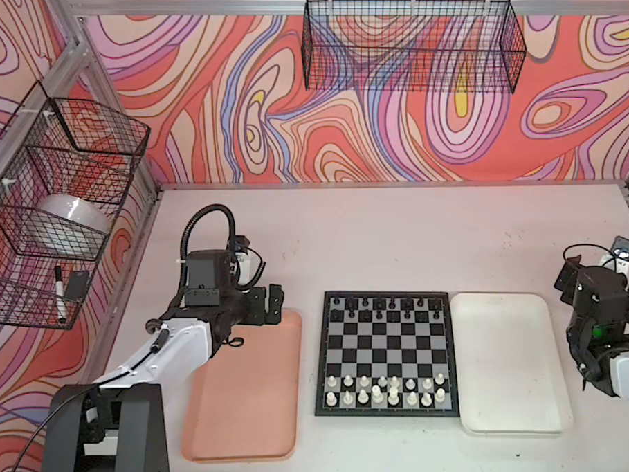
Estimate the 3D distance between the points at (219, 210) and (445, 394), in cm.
48.6
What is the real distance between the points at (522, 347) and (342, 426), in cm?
37.8
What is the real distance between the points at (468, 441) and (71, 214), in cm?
71.8
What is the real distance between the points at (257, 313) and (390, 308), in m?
0.28
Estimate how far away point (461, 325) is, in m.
1.00
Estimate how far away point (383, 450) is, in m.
0.85
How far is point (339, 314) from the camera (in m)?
0.98
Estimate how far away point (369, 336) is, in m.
0.96
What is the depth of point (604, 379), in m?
0.68
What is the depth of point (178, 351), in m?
0.57
